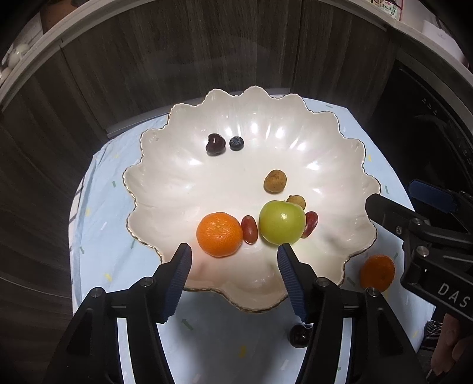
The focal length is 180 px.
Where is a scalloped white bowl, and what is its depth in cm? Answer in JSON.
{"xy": [178, 184], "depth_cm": 22.8}
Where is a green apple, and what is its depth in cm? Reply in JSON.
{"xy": [281, 219], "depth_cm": 16.3}
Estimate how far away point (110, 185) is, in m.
0.245
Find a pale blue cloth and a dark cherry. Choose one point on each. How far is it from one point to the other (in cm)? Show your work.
Pale blue cloth: at (212, 341), depth ≈ 14.8 cm
Dark cherry: at (215, 146), depth ≈ 24.5 cm
Difference across the image ≈ 22.4 cm
Depth difference = 24.5 - 14.8 = 9.7 cm
Straight-line distance = √(difference across the image² + depth difference²) = √(22.4² + 9.7²) = 24.4 cm
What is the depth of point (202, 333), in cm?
15.2
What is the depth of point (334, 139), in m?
0.216
